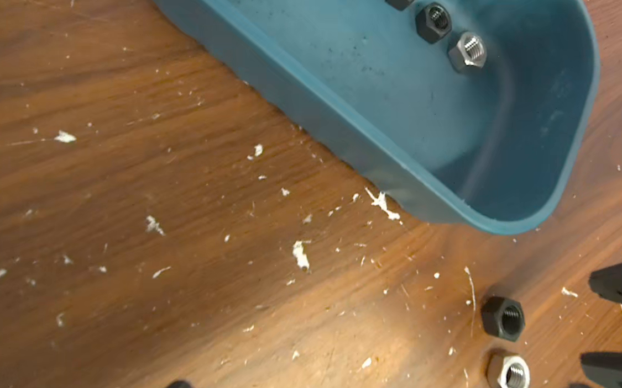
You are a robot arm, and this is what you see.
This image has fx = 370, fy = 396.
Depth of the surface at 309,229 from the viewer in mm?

~204mm

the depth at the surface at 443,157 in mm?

~232mm

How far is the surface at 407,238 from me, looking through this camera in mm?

~220mm

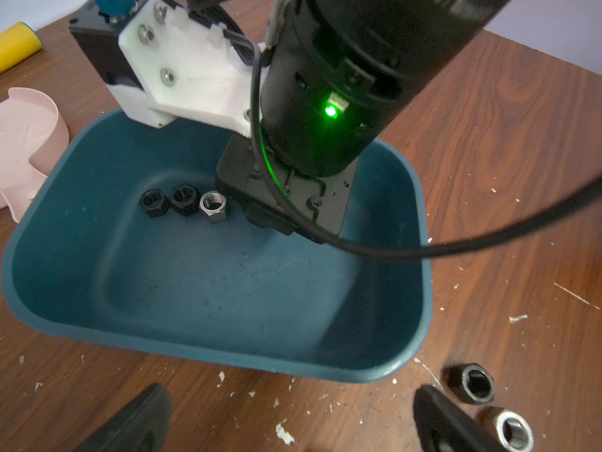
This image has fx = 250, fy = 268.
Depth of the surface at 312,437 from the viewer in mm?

~161mm

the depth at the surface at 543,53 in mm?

~420mm

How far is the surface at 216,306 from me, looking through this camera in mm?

~193mm

